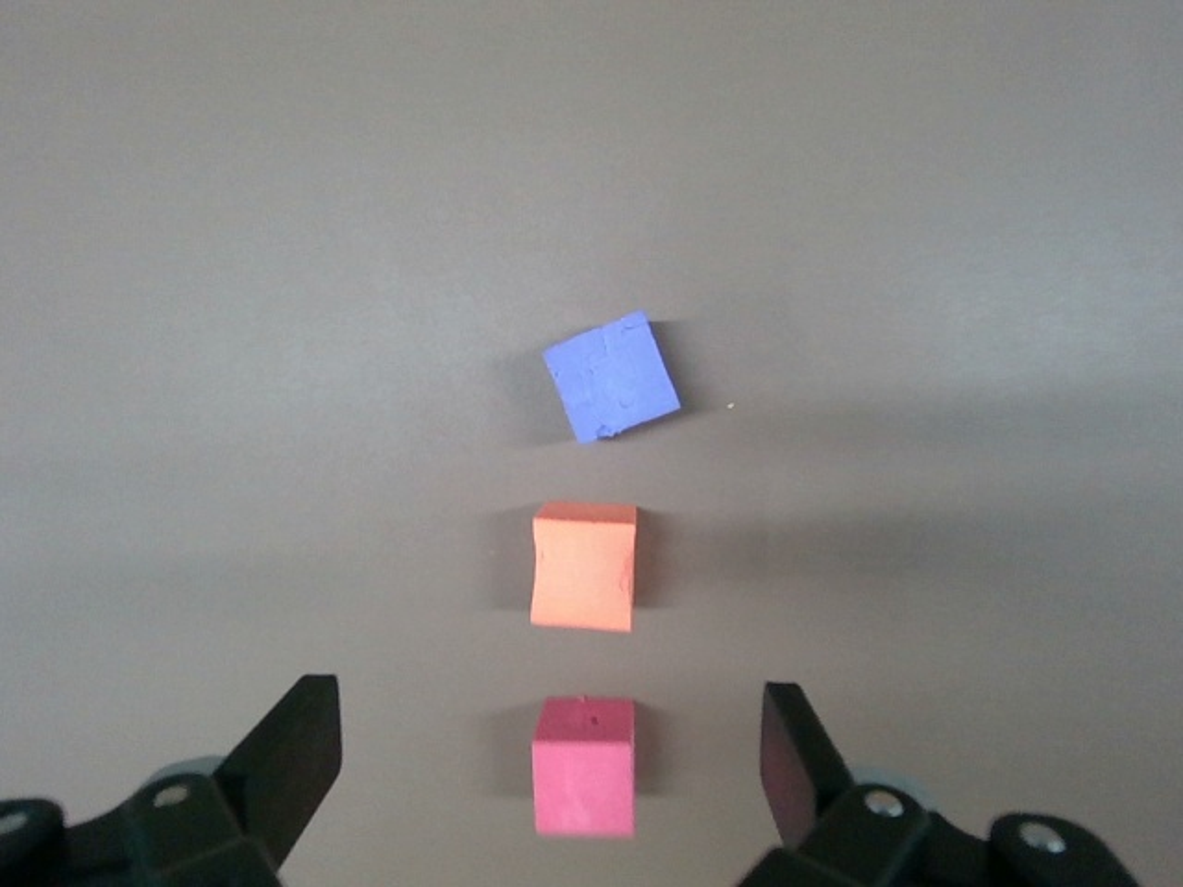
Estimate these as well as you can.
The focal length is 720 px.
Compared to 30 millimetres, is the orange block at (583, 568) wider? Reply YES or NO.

YES

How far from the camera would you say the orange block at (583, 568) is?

~409 millimetres

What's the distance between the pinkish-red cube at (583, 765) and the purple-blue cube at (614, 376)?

~231 millimetres

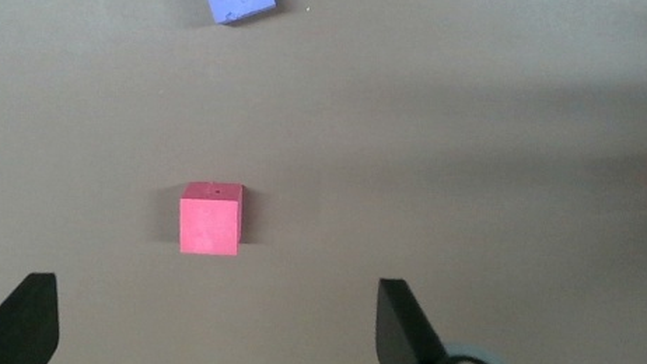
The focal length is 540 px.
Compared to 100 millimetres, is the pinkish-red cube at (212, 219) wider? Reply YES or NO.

NO

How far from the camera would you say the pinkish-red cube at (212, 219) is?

~555 millimetres

